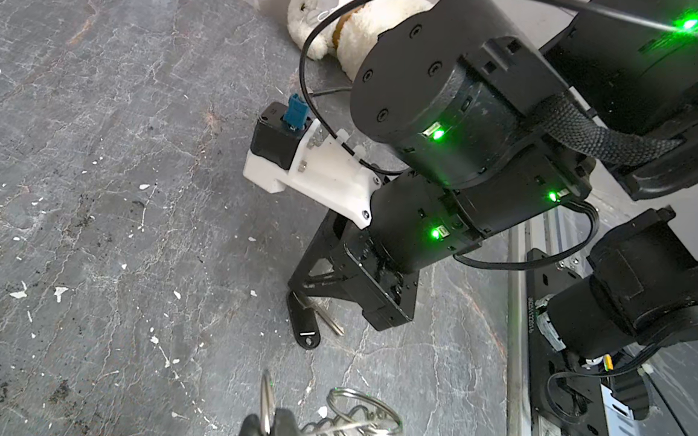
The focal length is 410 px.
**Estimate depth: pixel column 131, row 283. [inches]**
10.9 inches

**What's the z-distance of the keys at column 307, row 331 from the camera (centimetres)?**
32.6 centimetres

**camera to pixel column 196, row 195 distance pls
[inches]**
13.8 inches

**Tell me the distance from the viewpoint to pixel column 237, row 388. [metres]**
0.276 metres

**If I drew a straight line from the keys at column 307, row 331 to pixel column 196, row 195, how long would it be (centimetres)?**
15.0 centimetres

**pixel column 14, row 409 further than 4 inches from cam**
Yes

